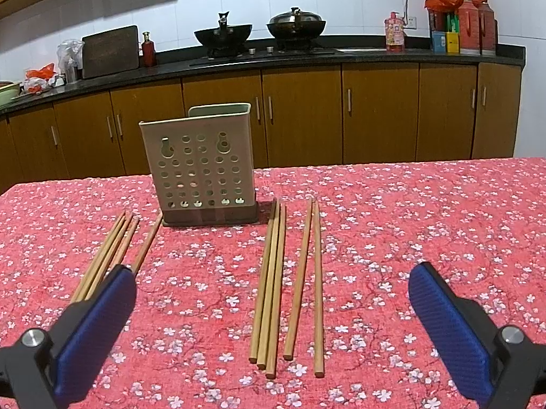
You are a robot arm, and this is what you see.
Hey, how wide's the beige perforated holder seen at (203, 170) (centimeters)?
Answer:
I'd say 13.0 centimeters.
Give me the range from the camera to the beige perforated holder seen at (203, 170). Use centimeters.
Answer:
The camera is 39.3 centimeters from the beige perforated holder seen at (203, 170).
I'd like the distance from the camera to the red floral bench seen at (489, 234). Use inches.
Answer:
Somewhere near 13.5 inches.
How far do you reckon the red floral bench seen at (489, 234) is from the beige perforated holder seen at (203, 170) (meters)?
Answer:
Approximately 0.367 meters.
